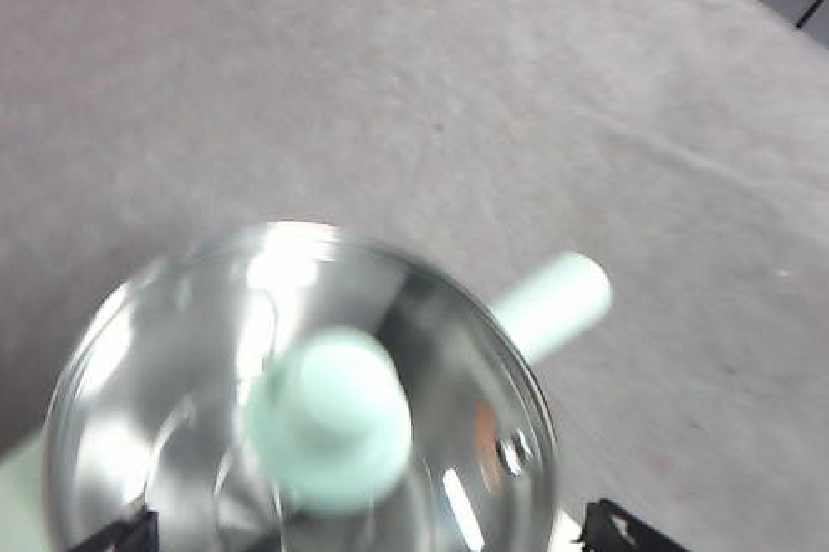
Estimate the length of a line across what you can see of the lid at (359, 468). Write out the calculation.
Actual span ≈ 15.1 cm
Edge pixels: (48, 479), (552, 462)
Span in the image = √((552 - 48)² + (479 - 462)²) = 504 px
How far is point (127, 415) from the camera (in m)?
0.24
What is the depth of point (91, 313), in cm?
39.5
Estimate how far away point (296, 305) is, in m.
0.28
